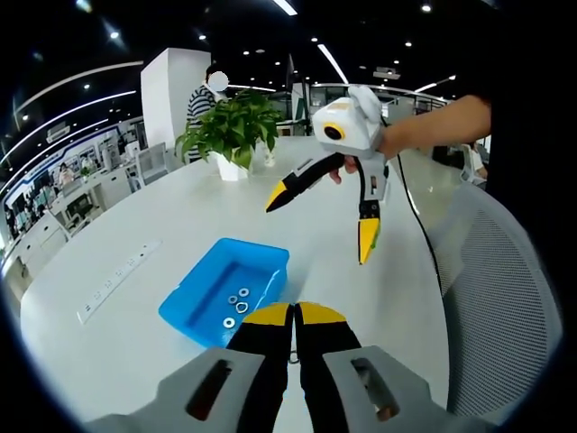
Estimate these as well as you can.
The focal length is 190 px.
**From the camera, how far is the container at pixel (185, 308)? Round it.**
8 inches.

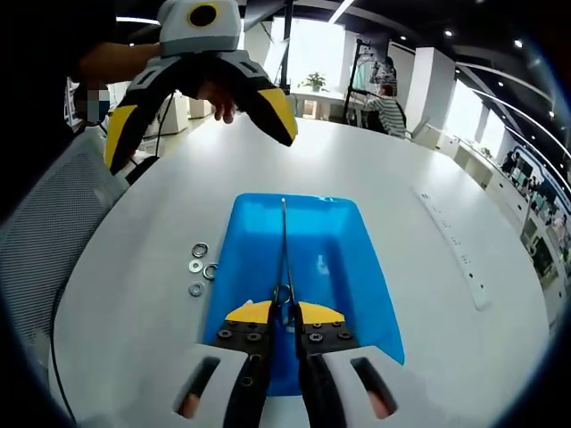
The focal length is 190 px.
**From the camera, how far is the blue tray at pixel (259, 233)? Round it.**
8 inches.

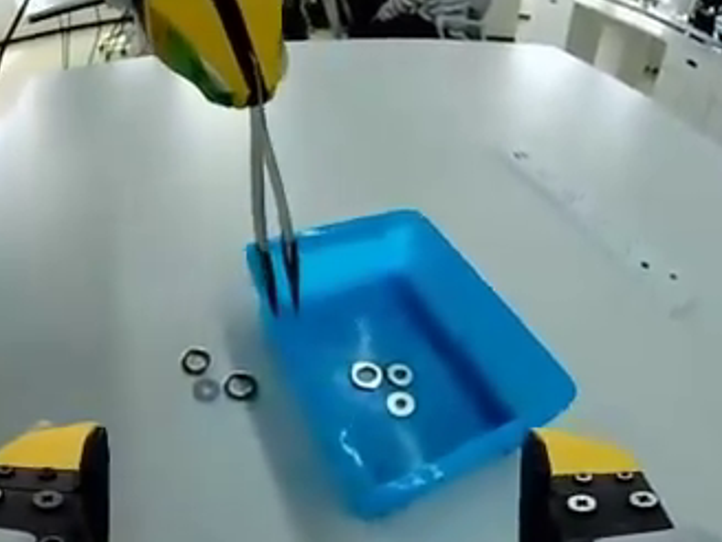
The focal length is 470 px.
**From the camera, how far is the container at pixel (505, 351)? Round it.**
10 inches.

